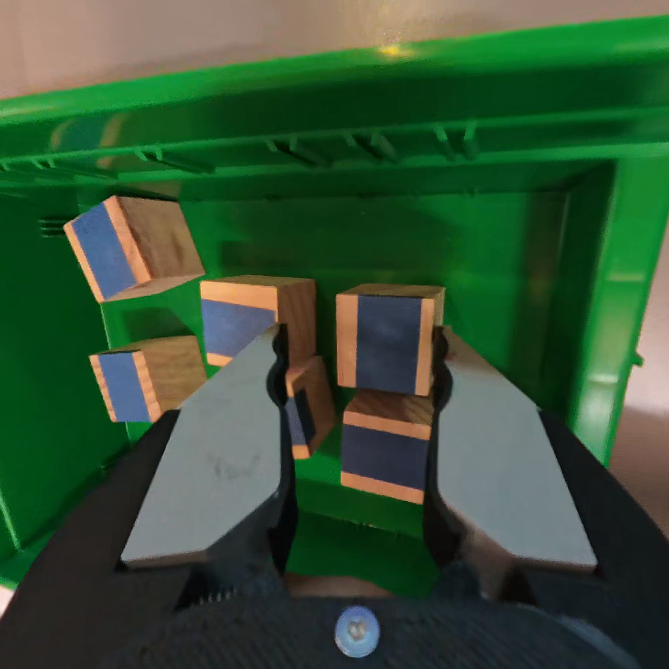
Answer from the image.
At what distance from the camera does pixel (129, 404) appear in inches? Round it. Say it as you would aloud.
Eight inches.
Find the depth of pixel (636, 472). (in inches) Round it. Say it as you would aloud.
Six inches.
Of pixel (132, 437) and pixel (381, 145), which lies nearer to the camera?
Pixel (381, 145).
